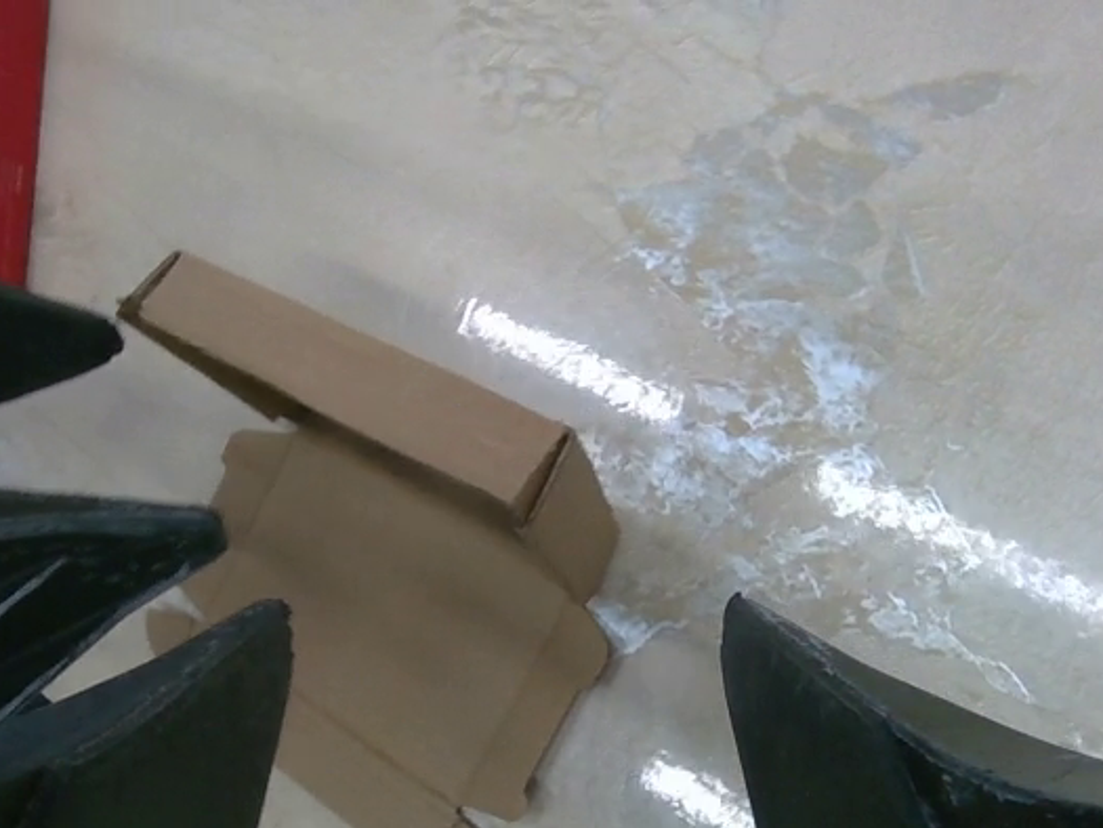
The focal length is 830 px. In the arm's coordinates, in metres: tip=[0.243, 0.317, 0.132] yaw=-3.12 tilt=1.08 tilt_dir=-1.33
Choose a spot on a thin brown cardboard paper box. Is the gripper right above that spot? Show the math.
Thin brown cardboard paper box: at (431, 524)
Spot straight below the gripper: (645, 630)
Gap right in the image ≈ -0.073 m
Gap up in the image ≈ 0.037 m
Image right, in the arm's axes = (cos(yaw), sin(yaw)) = (cos(-3.12), sin(-3.12)) = (-1.000, -0.022)
Image up, in the arm's axes = (-sin(yaw), cos(yaw)) = (0.022, -1.000)
Move = gap right * image right + gap up * image up = -0.073 * (-1.000, -0.022) + 0.037 * (0.022, -1.000) = (0.074, -0.035) m
Goal = tip + move = (0.243, 0.317) + (0.074, -0.035) = (0.317, 0.282) m
Length of the move = sqrt(0.074^2 + (-0.035)^2) = 0.082 m
Lined up (within 0.02 m)? 0.082 >= 0.02, so no
